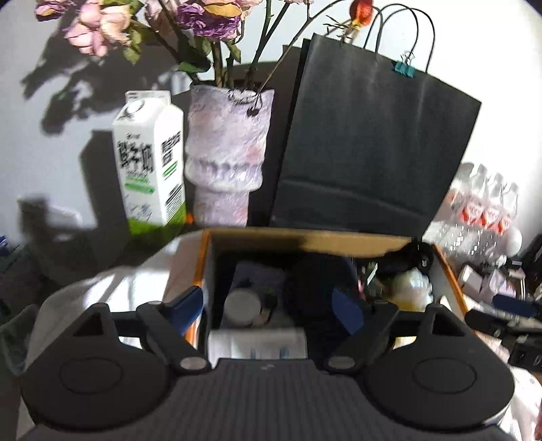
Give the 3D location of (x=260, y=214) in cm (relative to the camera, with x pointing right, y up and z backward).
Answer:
(-1.4, 2.2, -43.2)

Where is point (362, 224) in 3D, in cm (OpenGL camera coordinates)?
(14.5, 0.4, -37.4)

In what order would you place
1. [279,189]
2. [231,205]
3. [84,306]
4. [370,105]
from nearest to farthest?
[84,306] < [370,105] < [279,189] < [231,205]

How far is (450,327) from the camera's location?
0.072 m

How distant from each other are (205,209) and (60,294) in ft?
0.852

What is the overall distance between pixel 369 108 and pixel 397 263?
8.16 inches

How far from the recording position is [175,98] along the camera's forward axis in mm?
398

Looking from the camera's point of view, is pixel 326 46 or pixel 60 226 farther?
pixel 60 226

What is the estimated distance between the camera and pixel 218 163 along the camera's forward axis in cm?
33.0

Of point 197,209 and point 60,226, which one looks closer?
point 197,209

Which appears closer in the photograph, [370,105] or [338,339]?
[338,339]

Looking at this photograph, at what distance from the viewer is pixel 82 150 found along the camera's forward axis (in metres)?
0.484

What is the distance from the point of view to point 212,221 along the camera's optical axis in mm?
411

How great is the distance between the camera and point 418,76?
9.57 inches

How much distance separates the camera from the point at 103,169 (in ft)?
1.675

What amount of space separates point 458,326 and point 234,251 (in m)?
0.255

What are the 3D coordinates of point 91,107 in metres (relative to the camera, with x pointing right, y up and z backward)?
(-0.392, 0.266, -0.413)

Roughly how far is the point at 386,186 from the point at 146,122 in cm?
33.1

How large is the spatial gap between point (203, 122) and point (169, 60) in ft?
0.630

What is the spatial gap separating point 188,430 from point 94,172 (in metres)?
0.670

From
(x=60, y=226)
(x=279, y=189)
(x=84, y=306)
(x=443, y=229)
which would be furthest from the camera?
(x=60, y=226)

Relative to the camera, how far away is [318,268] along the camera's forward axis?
0.863 ft

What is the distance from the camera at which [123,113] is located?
0.857 ft
